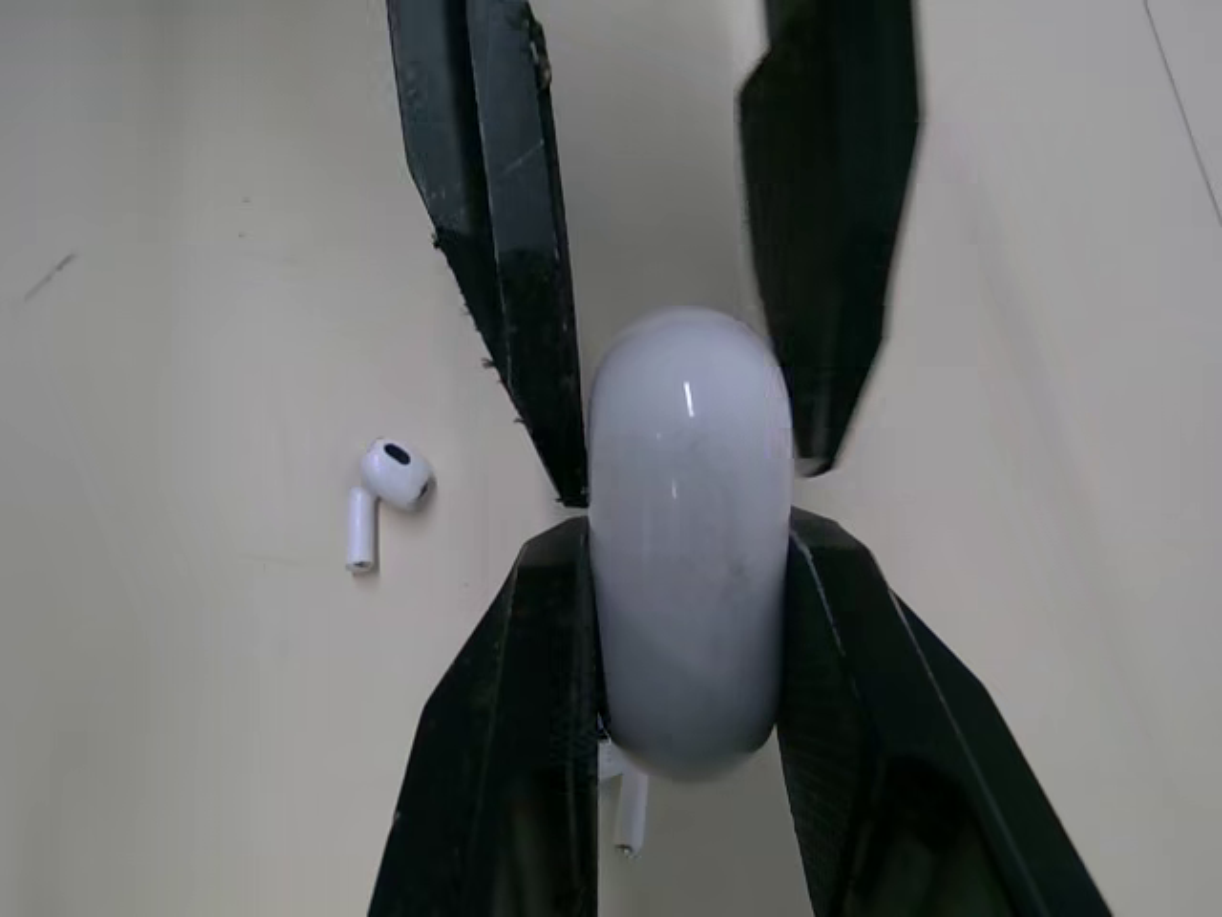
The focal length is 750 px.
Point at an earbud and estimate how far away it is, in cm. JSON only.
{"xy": [396, 476], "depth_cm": 16.8}
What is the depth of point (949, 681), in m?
0.064
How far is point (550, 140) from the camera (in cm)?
7.7
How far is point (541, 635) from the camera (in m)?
0.068
